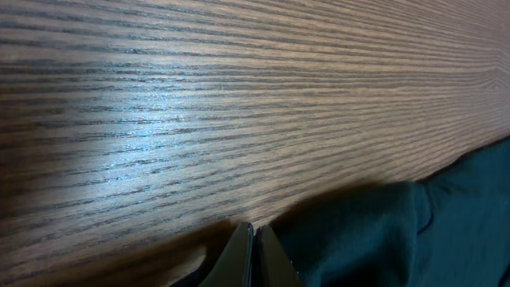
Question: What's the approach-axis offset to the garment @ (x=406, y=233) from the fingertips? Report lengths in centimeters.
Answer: Estimated 4.1 centimetres.

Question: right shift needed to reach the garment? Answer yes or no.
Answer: yes

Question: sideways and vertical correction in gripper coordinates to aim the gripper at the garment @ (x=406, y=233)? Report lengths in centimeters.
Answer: It's 8.9 centimetres right and 4.1 centimetres down.

